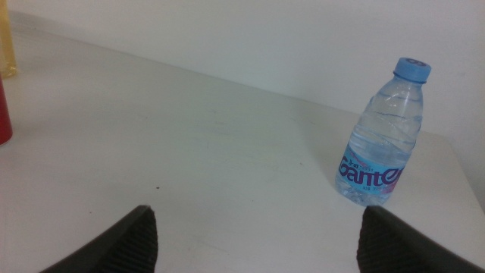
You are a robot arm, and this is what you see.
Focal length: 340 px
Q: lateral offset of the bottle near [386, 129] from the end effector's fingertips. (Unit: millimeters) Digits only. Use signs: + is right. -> +138
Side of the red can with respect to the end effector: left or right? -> left
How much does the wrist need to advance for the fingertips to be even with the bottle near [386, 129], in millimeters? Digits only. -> 229
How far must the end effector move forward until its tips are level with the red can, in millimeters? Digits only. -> 263
